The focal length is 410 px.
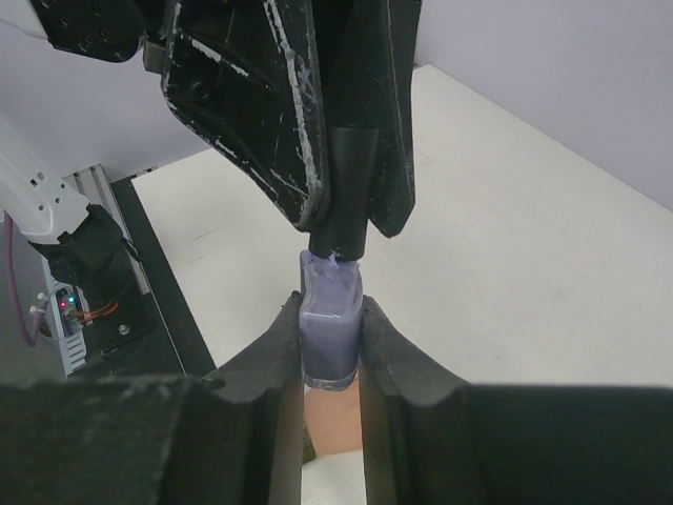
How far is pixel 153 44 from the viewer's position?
141mm

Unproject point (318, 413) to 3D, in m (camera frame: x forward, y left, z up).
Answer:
(0.437, 0.021, -0.166)

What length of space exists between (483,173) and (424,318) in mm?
319

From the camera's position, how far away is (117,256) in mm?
547

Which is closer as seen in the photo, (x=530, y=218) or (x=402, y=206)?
(x=402, y=206)

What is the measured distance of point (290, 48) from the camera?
101mm

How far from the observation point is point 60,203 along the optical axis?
448 mm

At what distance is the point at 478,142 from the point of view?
0.769 m

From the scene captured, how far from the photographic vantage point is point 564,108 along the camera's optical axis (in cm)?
72.6

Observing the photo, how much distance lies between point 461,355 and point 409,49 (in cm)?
44.2

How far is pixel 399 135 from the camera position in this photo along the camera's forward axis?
11.5 centimetres

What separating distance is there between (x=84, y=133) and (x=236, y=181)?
29.1 centimetres

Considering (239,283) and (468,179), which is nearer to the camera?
(239,283)

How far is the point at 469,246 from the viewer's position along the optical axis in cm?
61.3

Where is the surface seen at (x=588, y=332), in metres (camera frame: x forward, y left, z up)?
(0.515, -0.317, -0.094)

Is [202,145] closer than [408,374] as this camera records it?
No

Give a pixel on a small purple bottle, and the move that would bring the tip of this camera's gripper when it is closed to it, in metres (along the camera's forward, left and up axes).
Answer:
[331,327], offset (-0.029, 0.000, -0.003)

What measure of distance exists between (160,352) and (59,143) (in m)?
0.472
